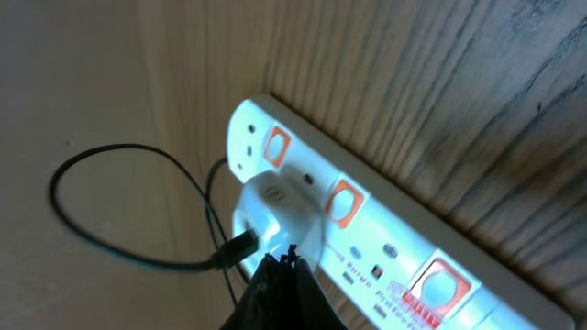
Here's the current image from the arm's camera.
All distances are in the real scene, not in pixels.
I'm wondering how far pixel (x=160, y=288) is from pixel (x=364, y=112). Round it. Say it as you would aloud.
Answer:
eighty centimetres
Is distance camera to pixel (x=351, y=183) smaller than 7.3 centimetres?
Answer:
no
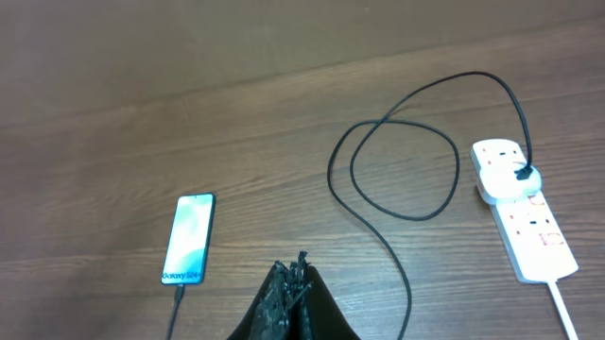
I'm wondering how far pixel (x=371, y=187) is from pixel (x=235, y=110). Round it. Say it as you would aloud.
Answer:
thirty-four centimetres
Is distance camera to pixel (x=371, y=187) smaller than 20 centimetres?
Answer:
no
